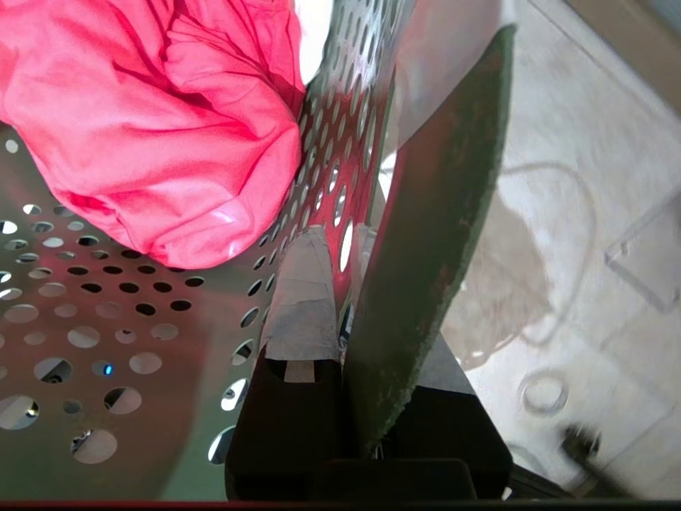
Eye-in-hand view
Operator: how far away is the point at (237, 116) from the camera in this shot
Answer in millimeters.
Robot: Depth: 228 millimeters.
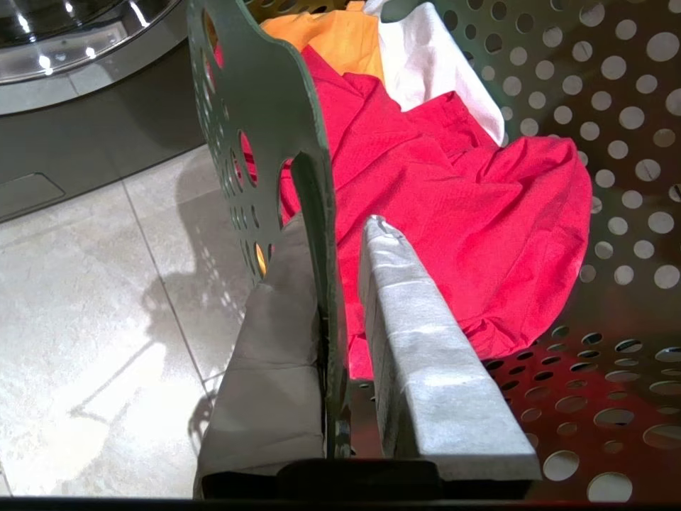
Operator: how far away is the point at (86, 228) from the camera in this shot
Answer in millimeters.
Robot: Depth: 827 millimeters.
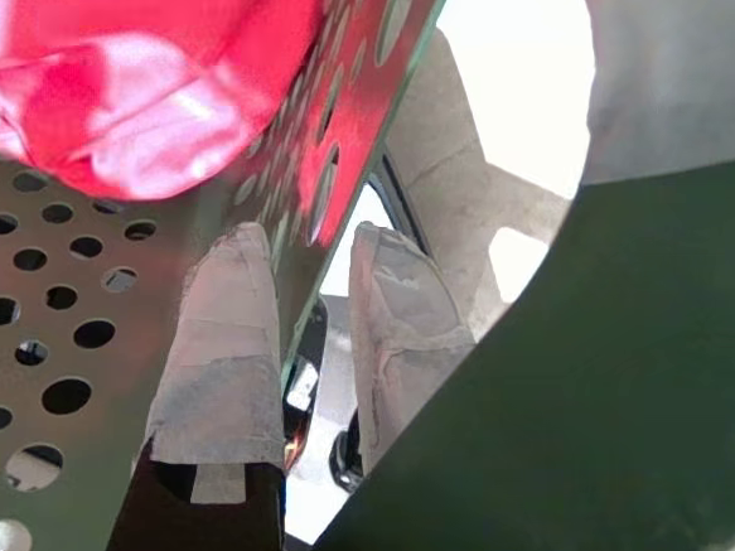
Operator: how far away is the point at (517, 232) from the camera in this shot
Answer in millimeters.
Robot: Depth: 789 millimeters.
